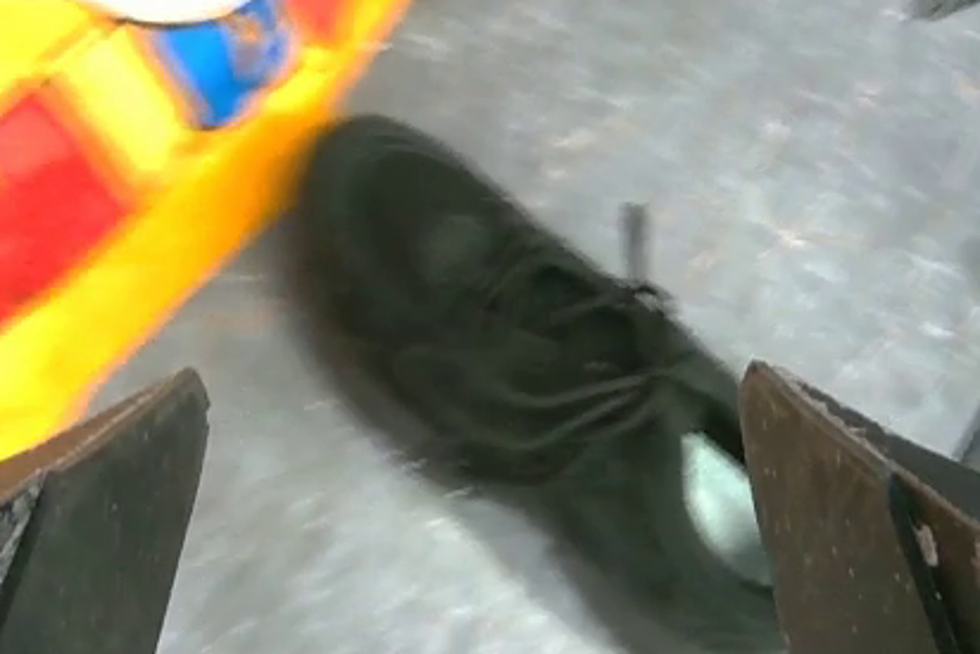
For the shoe located at (550,376), what's the left/right correction for the gripper? -> right by 1.0 in
Along the tool's pointing axis, how far past the tip is the shoe located at (550,376)? -> 4.2 in
